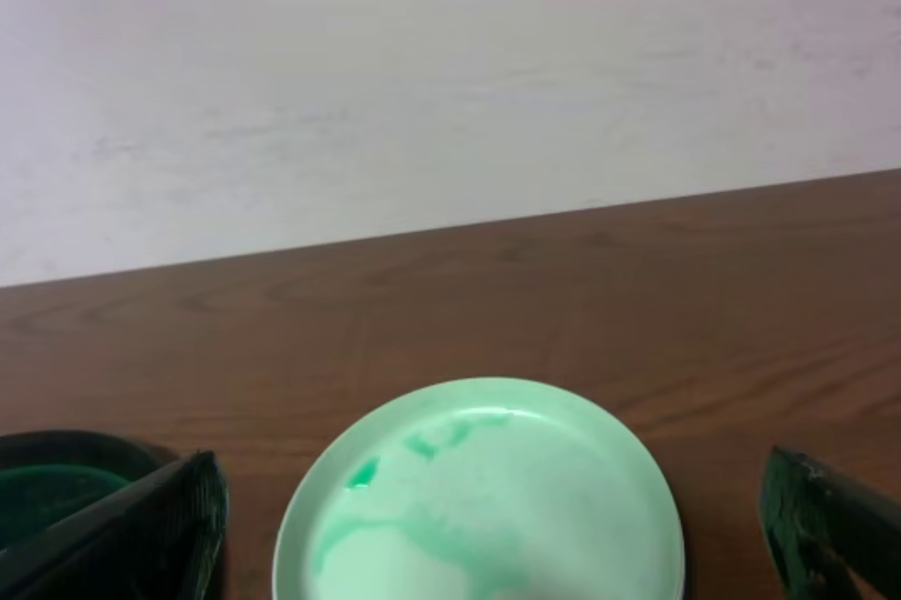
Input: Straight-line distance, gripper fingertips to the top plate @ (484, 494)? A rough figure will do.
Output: approx. 0.20 m
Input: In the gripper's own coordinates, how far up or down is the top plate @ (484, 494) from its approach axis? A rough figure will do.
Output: down by 0.14 m
